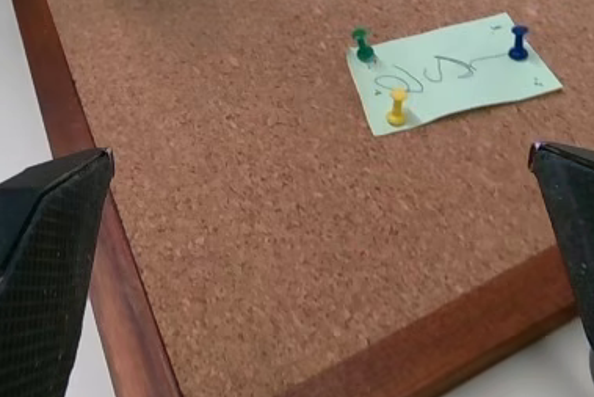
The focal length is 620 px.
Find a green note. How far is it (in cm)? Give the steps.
Location: (455, 69)
Opposite edges: (359, 93), (535, 53)
Apparent span = sqrt((535 - 359)^2 + (93 - 53)^2) = 180 px
True span: about 7.3 cm
Distance from the camera = focal length * true span / apparent span = 620 * 7.3 / 180 = 25.1 cm
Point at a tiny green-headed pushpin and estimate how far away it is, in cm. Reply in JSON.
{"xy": [365, 54], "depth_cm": 26.0}
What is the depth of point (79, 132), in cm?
26.1
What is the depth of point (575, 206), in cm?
9.0
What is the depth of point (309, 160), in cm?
23.0
